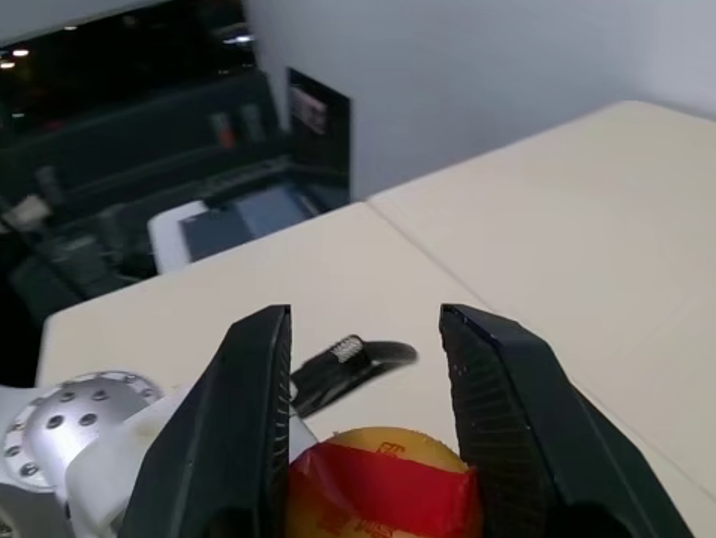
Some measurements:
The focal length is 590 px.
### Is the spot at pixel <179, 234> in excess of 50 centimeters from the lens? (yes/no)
Yes.

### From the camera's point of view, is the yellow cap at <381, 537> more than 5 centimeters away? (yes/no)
Yes.

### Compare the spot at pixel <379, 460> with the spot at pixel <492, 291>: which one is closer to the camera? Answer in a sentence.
Between the spot at pixel <379, 460> and the spot at pixel <492, 291>, the lens is nearest to the spot at pixel <379, 460>.

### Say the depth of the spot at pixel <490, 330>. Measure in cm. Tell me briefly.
The depth of the spot at pixel <490, 330> is 8.4 centimeters.

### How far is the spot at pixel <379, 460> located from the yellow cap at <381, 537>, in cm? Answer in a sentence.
The segment joining the spot at pixel <379, 460> and the yellow cap at <381, 537> has a length of 1.0 centimeters.

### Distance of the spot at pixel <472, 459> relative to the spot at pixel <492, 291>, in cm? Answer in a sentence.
As the crow flies, the spot at pixel <492, 291> to the spot at pixel <472, 459> is 42.8 centimeters.

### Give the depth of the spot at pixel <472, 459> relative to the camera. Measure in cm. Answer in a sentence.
The spot at pixel <472, 459> appears at a camera distance of 8.4 centimeters.

